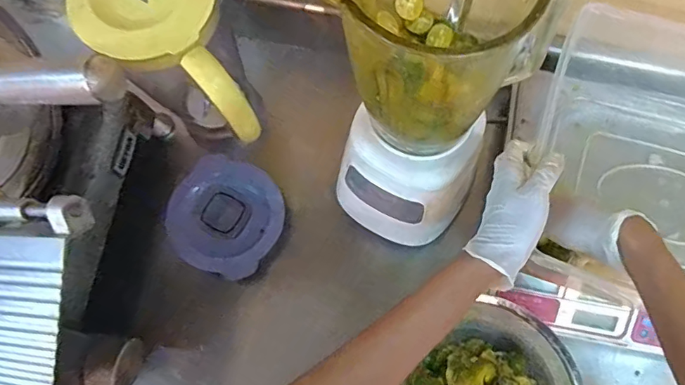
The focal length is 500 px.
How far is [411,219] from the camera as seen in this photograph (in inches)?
22.50

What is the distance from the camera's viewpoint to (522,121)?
0.60 meters

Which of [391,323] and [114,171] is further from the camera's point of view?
[114,171]

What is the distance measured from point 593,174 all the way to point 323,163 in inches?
16.24

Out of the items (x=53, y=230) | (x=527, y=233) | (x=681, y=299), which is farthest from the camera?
(x=53, y=230)

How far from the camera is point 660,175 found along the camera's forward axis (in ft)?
1.83

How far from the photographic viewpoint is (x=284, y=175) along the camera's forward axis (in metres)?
0.82

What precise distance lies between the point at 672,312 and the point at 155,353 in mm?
605

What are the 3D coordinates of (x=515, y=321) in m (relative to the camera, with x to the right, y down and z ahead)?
(0.199, 0.148, 0.540)

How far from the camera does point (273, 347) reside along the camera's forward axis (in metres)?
0.69

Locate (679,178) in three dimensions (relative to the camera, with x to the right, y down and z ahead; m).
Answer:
(0.407, -0.017, 0.553)

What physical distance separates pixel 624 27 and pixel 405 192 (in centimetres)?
30.4

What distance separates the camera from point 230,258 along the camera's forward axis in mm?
661

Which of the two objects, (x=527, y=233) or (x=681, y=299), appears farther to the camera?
(x=527, y=233)

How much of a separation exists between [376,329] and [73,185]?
16.87 inches

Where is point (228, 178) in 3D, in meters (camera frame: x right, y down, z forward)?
(-0.142, -0.016, 0.675)

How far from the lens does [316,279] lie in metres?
0.71

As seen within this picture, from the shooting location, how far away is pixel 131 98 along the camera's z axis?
66.3cm

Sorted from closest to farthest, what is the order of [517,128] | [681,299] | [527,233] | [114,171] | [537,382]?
[681,299] → [527,233] → [537,382] → [517,128] → [114,171]

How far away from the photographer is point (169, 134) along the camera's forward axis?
2.496 ft

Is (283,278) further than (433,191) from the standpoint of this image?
Yes

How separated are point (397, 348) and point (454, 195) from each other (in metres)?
0.24

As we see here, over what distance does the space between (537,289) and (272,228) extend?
0.34 meters
